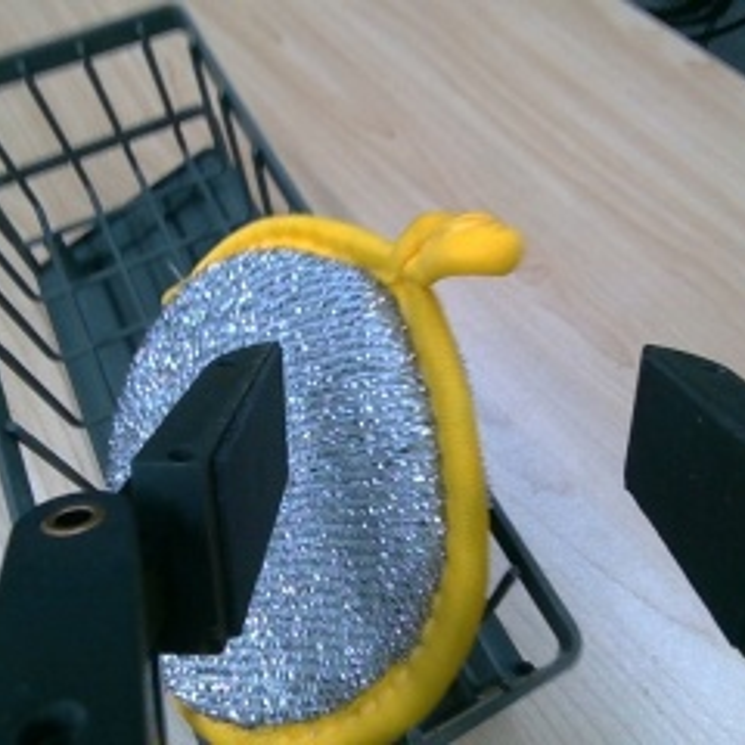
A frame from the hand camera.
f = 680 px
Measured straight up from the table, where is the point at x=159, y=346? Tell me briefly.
The point at x=159, y=346 is 9.8 cm above the table.
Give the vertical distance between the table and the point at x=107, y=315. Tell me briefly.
The point at x=107, y=315 is 2.0 cm above the table.
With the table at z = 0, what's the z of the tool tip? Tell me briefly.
The fingertips are 13.7 cm off the table.
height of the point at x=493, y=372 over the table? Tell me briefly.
The point at x=493, y=372 is 0.0 cm above the table.
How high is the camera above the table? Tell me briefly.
The lens's height over the table is 23.9 cm.
